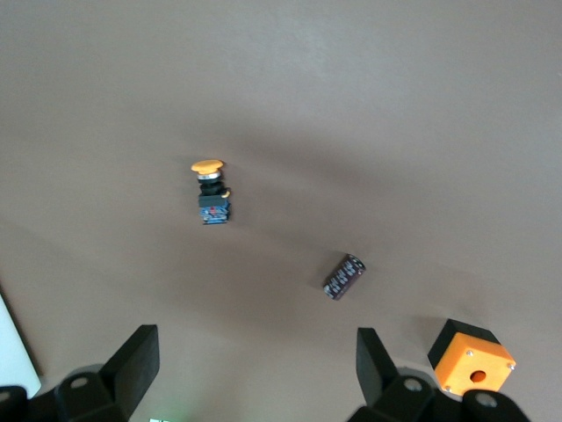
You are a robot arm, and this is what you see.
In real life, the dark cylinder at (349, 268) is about 66 millimetres long.
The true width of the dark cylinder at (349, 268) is 30 millimetres.
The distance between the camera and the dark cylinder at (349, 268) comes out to 463 millimetres.
